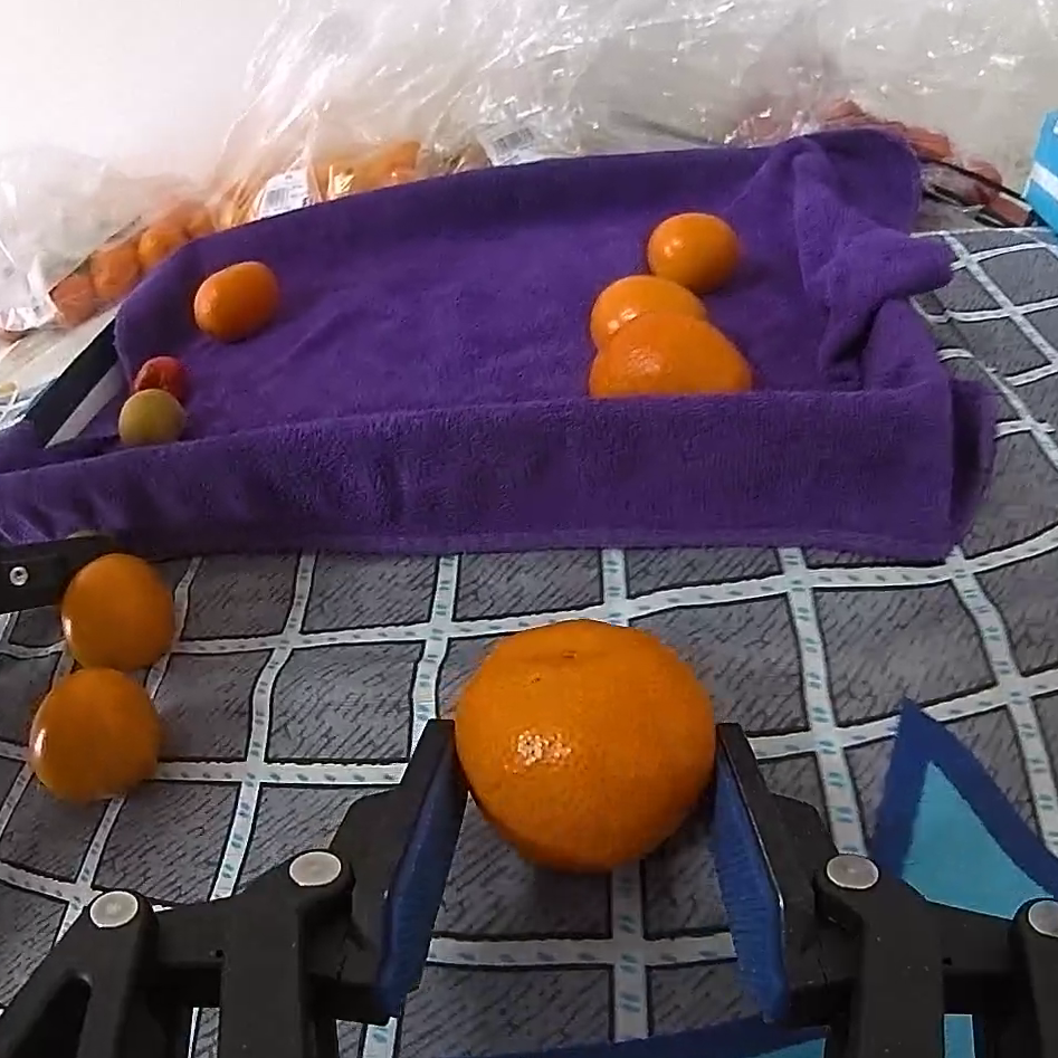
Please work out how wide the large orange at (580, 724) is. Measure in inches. 1.7 inches
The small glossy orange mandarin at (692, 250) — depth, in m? 0.225 metres
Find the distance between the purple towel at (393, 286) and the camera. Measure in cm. 28.2 centimetres
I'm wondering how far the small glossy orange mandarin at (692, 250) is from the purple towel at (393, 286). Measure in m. 0.137 metres
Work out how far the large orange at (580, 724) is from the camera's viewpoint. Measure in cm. 10.2 centimetres
